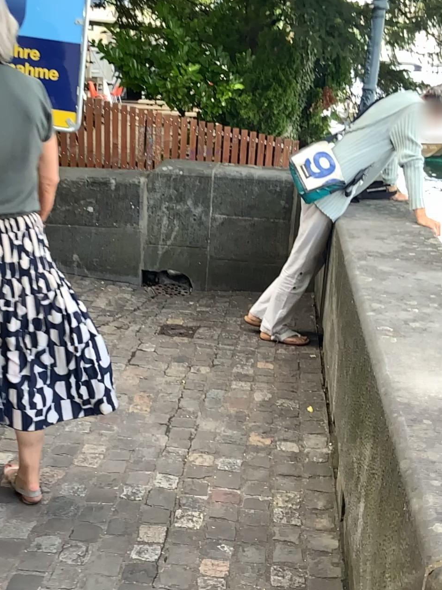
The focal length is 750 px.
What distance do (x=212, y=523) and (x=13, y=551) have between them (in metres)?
0.64

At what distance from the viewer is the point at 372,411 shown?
2324 millimetres

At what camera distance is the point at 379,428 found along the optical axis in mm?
1975

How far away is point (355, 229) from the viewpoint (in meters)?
3.49

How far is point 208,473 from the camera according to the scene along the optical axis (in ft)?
9.01

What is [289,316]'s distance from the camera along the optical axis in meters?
4.13

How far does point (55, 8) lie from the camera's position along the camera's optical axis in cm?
413

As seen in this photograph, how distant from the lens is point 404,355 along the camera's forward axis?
206cm

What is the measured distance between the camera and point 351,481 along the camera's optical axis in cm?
236

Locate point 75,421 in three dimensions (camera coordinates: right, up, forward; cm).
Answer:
(-59, -51, 299)

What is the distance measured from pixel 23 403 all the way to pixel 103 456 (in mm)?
520

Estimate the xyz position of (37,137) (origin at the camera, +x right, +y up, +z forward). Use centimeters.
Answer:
(-54, 47, 218)

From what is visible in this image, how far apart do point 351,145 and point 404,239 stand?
0.64 m

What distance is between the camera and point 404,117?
3.66 metres

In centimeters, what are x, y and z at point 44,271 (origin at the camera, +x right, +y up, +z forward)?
(-56, 8, 232)
